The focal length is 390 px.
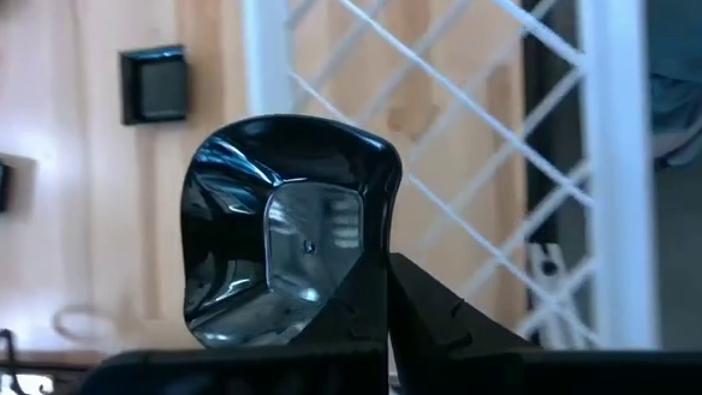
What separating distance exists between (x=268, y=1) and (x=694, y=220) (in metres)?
1.135

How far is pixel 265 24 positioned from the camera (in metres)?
0.311

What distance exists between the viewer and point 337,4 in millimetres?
298

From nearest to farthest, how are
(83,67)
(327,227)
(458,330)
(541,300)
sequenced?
(458,330) < (327,227) < (541,300) < (83,67)

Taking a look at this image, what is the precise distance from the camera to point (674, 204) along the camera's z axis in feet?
3.127

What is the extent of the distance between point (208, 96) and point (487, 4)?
0.745ft

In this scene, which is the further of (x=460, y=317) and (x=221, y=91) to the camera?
(x=221, y=91)

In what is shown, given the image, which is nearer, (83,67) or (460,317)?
(460,317)

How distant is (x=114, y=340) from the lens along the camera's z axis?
349mm

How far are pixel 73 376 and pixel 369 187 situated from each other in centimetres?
37.7

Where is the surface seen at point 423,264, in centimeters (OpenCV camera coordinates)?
(5.4, 5.0, 29.1)

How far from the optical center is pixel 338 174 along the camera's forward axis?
120 mm

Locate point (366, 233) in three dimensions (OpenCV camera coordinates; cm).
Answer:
(0.5, 1.1, 11.9)

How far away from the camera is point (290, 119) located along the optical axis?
4.62 inches

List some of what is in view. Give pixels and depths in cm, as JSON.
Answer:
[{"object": "glossy plate", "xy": [281, 240], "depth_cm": 12.7}]

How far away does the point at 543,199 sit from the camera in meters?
0.272

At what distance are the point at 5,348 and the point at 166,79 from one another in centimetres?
30.8

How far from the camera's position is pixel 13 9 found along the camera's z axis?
14.19 inches
